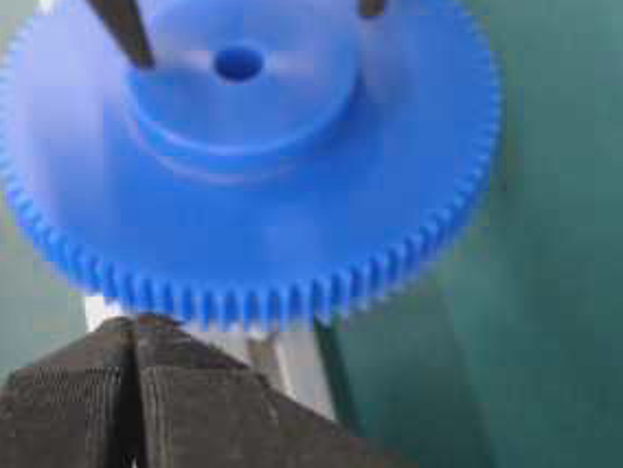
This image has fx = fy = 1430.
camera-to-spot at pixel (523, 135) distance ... 17.9 in.
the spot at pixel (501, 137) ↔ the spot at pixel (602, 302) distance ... 2.6 in.
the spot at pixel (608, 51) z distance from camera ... 18.8 in.
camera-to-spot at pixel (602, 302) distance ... 16.5 in.
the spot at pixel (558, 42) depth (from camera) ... 18.8 in.
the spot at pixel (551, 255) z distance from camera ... 16.8 in.
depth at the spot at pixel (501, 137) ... 17.8 in.
